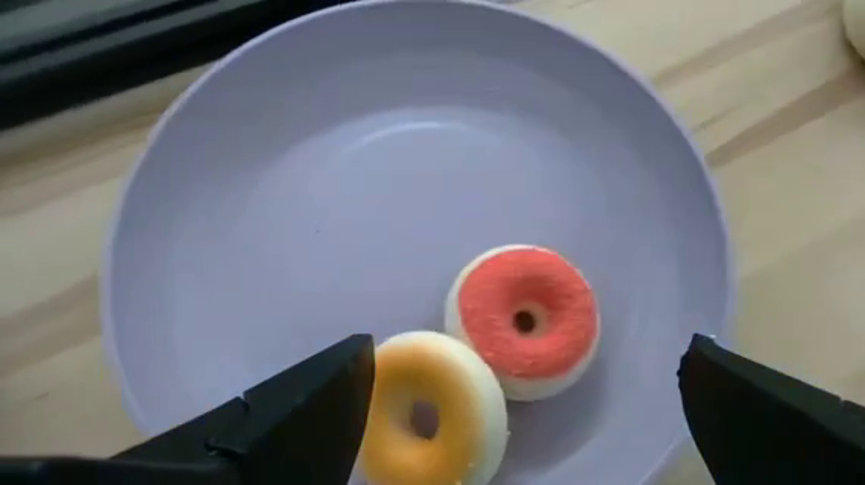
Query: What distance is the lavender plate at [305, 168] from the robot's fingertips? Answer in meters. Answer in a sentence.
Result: Measured from the fingertips, the lavender plate at [305, 168] is 0.123 m away.
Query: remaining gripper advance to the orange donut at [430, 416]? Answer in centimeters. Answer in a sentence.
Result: Moving straight along its axis, the tool tip reaches the level of the orange donut at [430, 416] after 2.4 cm.
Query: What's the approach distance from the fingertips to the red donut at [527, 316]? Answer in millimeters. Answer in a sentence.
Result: The forward distance from the fingertips along the approach axis to the red donut at [527, 316] is 43 mm.
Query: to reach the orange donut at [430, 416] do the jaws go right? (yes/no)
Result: No
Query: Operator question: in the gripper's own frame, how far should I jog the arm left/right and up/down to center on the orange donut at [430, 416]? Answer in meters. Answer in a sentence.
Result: To center the orange donut at [430, 416] on the tool axis, the gripper moves 0.027 m left and 0.031 m down.
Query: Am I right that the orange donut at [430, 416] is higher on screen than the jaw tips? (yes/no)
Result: No.
